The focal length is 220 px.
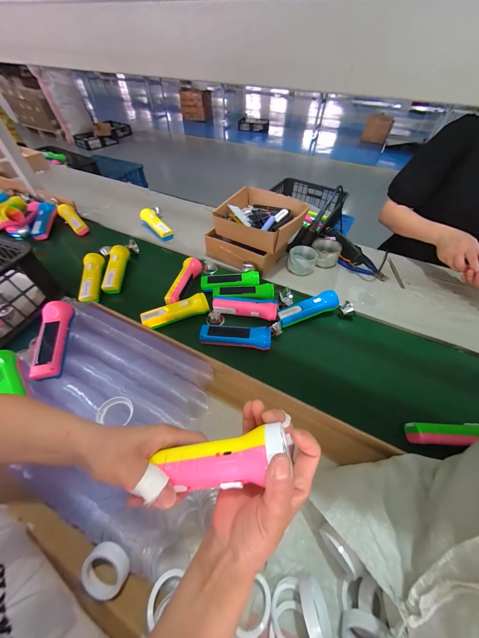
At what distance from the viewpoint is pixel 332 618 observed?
0.274m

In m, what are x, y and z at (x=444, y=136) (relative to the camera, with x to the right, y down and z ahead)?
(0.602, -0.534, 0.658)

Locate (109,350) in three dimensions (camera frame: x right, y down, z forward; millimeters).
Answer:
(-269, 66, 464)

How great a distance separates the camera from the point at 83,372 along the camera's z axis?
1.410ft

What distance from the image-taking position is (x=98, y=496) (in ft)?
1.040

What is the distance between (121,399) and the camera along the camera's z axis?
385 mm

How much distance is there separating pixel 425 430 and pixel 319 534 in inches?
9.37

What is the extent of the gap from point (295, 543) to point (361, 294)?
0.569m

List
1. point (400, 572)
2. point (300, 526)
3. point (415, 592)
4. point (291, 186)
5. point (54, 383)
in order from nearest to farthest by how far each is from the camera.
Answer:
point (415, 592), point (400, 572), point (300, 526), point (54, 383), point (291, 186)

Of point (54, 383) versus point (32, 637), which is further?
point (54, 383)

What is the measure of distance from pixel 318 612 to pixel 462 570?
0.617 feet

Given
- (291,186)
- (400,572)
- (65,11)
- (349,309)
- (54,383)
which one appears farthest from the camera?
(291,186)

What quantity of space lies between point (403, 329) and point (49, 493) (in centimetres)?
75.4

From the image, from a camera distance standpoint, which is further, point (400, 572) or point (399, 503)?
point (399, 503)

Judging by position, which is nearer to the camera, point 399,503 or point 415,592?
point 415,592

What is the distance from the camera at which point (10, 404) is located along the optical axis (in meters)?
0.277

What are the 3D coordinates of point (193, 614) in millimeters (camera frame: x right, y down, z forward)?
(-38, 246, 187)

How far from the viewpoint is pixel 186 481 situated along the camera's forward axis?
0.694 ft

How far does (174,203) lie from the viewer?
3.195 feet

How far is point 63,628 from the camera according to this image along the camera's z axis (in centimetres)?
17.9

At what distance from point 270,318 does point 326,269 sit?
297 millimetres

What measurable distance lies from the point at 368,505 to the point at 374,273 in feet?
1.941

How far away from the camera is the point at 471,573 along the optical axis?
172 mm
